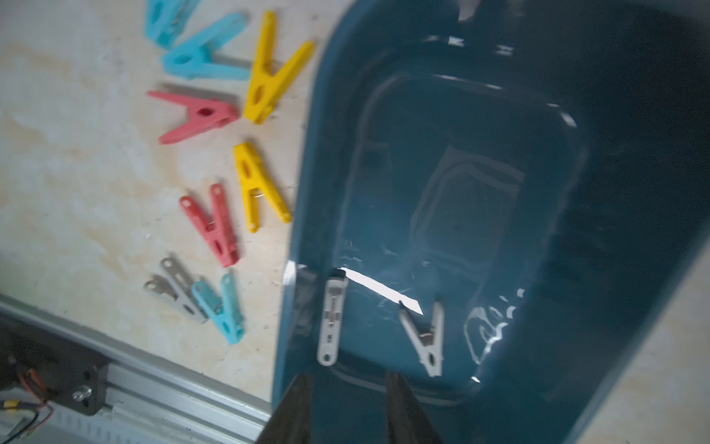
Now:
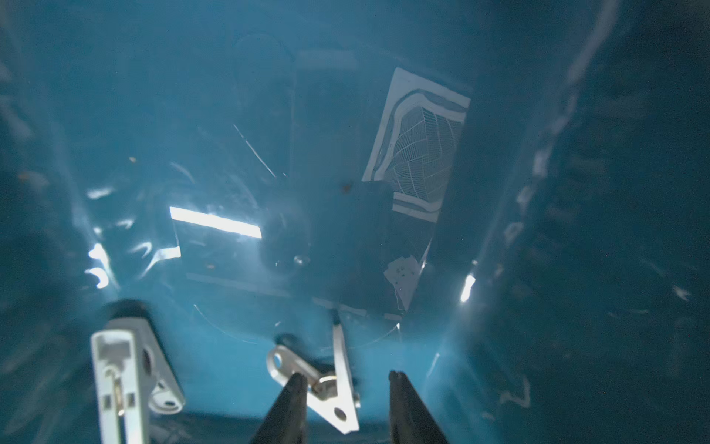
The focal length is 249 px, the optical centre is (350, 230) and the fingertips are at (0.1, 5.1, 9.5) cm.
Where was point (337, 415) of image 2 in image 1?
[429, 359]
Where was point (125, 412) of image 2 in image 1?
[333, 322]
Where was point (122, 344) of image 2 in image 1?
[338, 288]
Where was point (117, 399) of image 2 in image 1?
[331, 315]
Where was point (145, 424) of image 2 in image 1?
[341, 329]
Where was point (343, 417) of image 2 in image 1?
[432, 362]
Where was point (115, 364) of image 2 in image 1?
[336, 296]
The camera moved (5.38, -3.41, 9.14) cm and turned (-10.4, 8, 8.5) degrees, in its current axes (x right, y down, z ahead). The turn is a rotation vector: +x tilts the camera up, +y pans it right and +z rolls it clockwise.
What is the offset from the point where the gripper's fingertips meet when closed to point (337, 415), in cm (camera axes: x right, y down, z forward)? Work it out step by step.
Match in image 1: (429, 359)
Lens distortion: small
With the camera's turn undone = (429, 359) rotated by (10.4, -8, -8.5) degrees = (401, 294)
Disparity in y = 294 - 415 = -121 px
Pixels from centre = 294 - 230 = 64 px
Depth = (focal length × move down - pixels from centre × move ahead) / disparity = (249 × (-3.41) - 64 × 9.14) / (-121) = (-849.09 - 584.96) / (-121) = -1434.05 / (-121) = 11.9 cm
Right of the camera ≈ -0.6 cm
Down from the camera ≈ 8.3 cm
Offset = (right, down, depth) - fingertips = (-0.6, 8.3, 11.9) - (0.1, 5.1, 9.5) = (-0.7, 3.2, 2.4) cm
If I closed now, would that point be between the fingertips? no
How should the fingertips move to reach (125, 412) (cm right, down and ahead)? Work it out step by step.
Match in image 1: (333, 322)
Lens distortion: small
With the camera's turn undone = (333, 322) rotated by (10.4, -8, -8.5) degrees = (309, 278)
Disparity in x = 309 - 125 = 184 px
Pixels from centre = 309 - 350 = -41 px
Depth = (focal length × move right - pixels from centre × move ahead) / disparity = (249 × 5.38 - (-41) × 9.14) / 184 = (1339.62 - (-374.74)) / 184 = 1714.36 / 184 = 9.3 cm
Right of the camera ≈ -8.5 cm
Down from the camera ≈ 6.4 cm
Offset = (right, down, depth) - fingertips = (-8.5, 6.4, 9.3) - (0.1, 5.1, 9.5) = (-8.6, 1.3, -0.2) cm
If I closed now, would that point be between the fingertips? no
